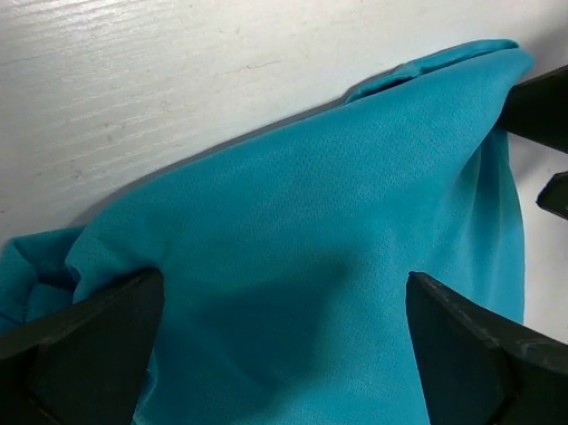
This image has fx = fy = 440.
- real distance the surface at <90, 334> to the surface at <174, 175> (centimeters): 5.7
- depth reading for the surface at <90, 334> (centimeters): 10.1
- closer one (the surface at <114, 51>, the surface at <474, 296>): surface at <114, 51>
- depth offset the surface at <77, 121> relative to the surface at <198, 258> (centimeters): -2.1
